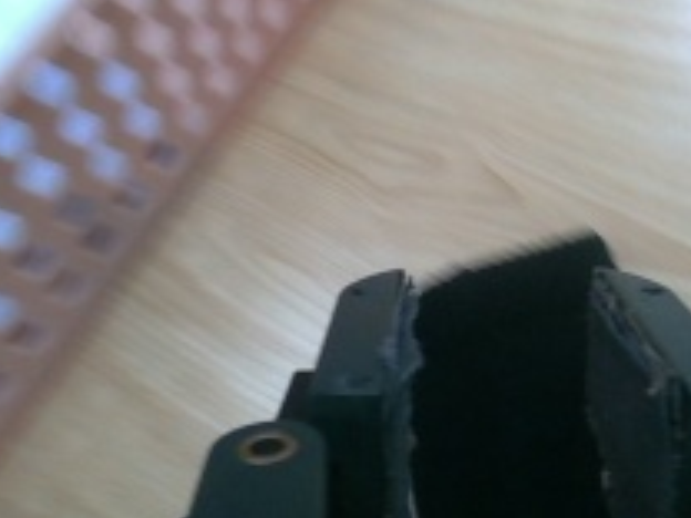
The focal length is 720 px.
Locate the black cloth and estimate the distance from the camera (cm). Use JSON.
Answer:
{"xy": [506, 439], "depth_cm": 18.1}

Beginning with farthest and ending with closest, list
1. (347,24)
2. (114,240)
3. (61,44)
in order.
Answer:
(347,24)
(114,240)
(61,44)

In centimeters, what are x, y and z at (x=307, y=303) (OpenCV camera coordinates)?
(-1.0, 1.3, 20.9)

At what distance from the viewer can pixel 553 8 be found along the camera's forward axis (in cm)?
24.5

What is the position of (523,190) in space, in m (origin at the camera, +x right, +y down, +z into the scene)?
(0.054, -0.021, 0.215)

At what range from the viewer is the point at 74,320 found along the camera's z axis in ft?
0.680

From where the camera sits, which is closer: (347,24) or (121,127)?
(121,127)

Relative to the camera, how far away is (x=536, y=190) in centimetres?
21.4

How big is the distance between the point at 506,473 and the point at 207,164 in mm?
132

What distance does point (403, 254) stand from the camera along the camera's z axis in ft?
0.695

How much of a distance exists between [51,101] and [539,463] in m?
0.142

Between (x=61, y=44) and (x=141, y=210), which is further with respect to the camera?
(x=141, y=210)

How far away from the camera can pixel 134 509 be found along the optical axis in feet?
0.626

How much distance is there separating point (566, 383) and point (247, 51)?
0.451ft

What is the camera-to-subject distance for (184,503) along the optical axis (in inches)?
7.46

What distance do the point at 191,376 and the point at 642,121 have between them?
0.156 m

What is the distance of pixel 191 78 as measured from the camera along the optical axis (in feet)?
0.687

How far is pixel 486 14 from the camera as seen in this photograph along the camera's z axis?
248 millimetres
